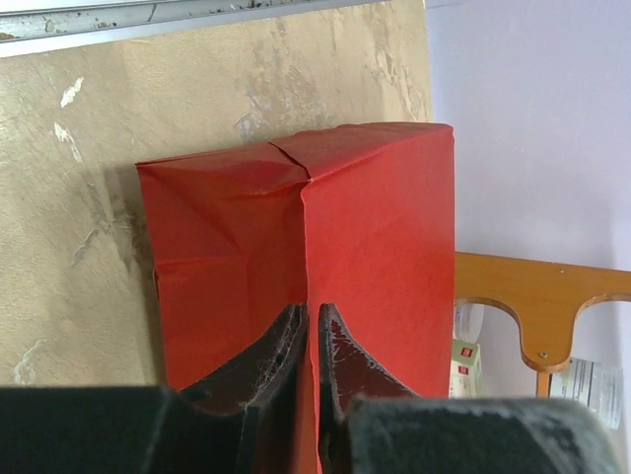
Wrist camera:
Operator: Need depth of the red bag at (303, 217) from the camera.
(A) 9.7 inches
(B) 6.2 inches
Robot: B
